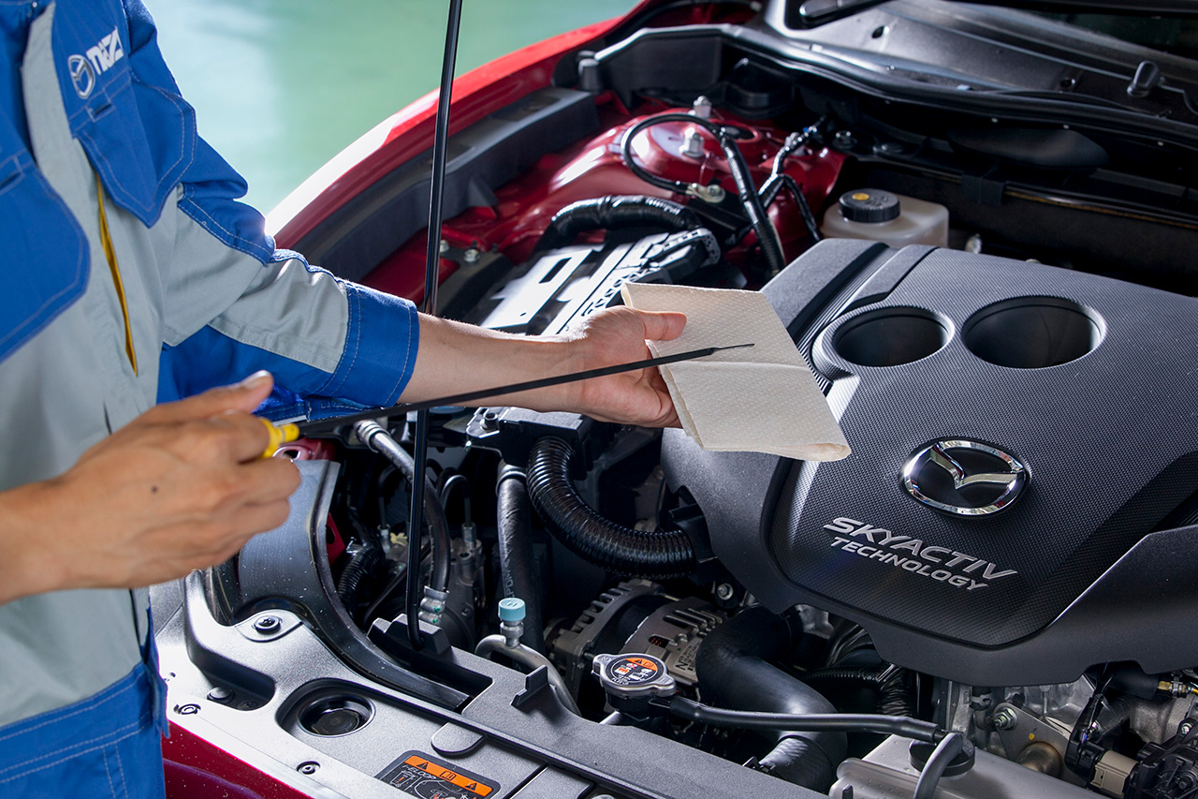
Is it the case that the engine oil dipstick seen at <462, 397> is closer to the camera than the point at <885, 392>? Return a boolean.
true
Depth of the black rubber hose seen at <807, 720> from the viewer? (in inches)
About 49.3 inches from the camera.
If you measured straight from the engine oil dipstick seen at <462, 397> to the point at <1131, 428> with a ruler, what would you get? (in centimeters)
It's about 57.9 centimeters.
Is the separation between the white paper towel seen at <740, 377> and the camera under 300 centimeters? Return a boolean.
true
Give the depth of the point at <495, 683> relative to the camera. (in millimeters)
Roughly 1313 millimeters from the viewpoint.
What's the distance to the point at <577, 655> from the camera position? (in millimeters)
Roughly 1437 millimeters from the viewpoint.
